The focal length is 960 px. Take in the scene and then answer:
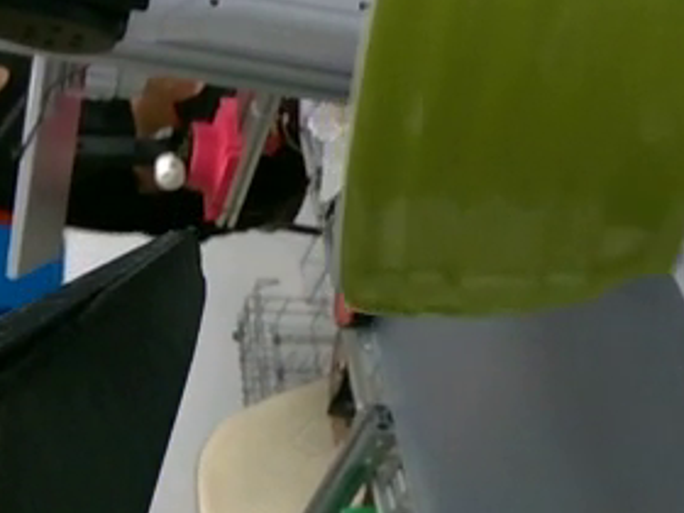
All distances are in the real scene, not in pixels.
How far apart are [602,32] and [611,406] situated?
568 millimetres

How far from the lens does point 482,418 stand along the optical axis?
32.59 inches

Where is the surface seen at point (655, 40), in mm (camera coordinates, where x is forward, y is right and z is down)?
(122, 42, -29)

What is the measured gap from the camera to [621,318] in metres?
0.651

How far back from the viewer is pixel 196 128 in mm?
1584

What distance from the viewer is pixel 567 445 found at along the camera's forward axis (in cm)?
70.0

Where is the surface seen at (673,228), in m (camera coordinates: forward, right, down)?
(0.139, 0.049, -0.004)

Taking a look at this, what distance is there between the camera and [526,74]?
0.122 m

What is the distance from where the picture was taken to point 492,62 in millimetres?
121

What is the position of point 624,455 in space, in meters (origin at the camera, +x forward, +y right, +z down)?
(0.637, 0.187, 0.132)

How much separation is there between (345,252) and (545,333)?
626 mm

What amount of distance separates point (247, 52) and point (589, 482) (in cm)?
37.2

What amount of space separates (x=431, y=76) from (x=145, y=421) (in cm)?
5.8

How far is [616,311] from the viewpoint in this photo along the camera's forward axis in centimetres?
65.5

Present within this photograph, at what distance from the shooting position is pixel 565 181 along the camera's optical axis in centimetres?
13.1

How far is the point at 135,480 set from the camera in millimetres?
132

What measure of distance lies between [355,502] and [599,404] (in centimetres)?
47.0
